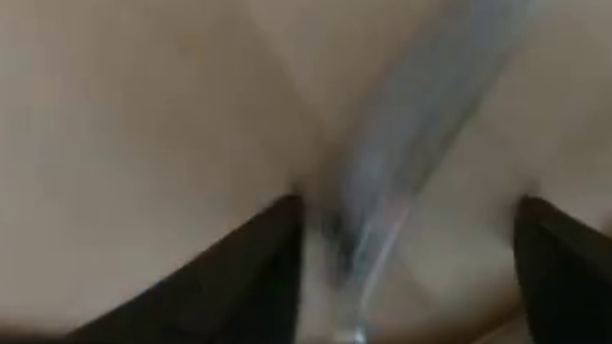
Q1. What's the z-distance of pixel <352, 40> from the camera, in m?
A1. Estimated at 0.096 m.

Q2. What is the depth value of pixel <549, 121>, in m?
A2. It's roughly 0.098 m from the lens.

Q3. how far apart pixel <354, 26> and pixel <447, 224>
Measure in m.
A3. Around 0.041 m, point to point.

